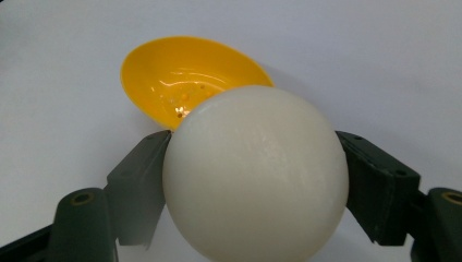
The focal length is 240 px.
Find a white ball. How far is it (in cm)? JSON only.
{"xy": [255, 171], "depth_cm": 7.0}
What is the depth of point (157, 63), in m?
0.196
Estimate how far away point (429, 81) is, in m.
0.199
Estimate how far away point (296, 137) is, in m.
0.075
